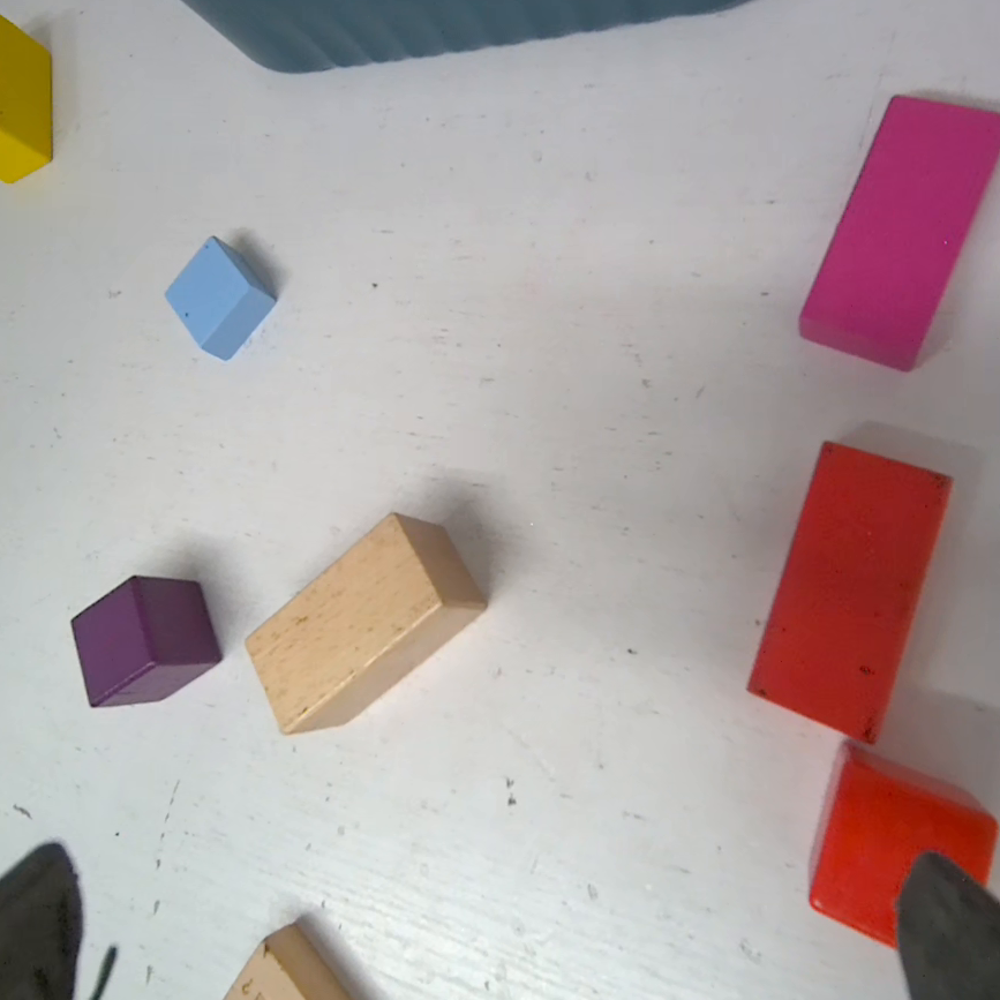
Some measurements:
Toward the magenta block at (937, 148), the blue cube at (222, 301) must move in the image in this vertical direction: up.
Since the magenta block at (937, 148) won't move, the blue cube at (222, 301) must go to the right in the image to meet it.
